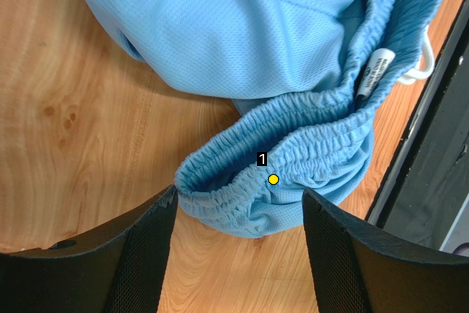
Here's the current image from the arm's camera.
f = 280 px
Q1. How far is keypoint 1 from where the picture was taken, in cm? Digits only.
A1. 16.7

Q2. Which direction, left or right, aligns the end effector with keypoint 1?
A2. right

